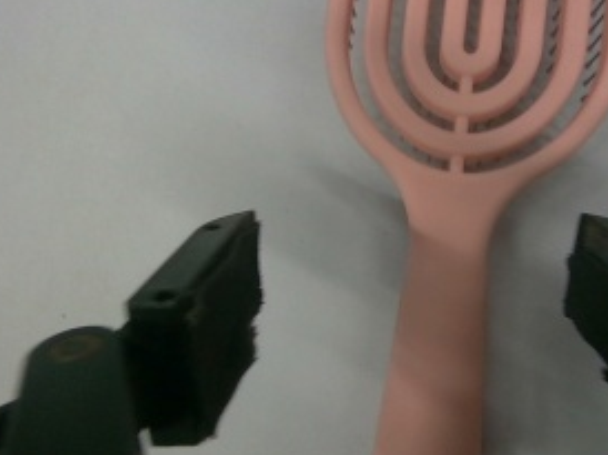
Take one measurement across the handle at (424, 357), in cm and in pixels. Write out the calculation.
True span ≈ 2.3 cm
Edge pixels: (392, 356), (485, 360)
Span in pixels = √((485 - 392)² + (360 - 356)²) = 93 px
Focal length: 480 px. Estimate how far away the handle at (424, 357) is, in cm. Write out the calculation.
Distance from the camera = focal length · true span / span in pixels = 480 · 2.3 / 93 = 11.9 cm
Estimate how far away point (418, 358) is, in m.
0.119
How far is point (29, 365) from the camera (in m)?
0.061
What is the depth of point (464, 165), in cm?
12.5
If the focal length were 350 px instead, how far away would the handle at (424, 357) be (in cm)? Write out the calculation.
Distance from the camera = focal length · true span / span in pixels = 350 · 2.3 / 93 = 8.7 cm
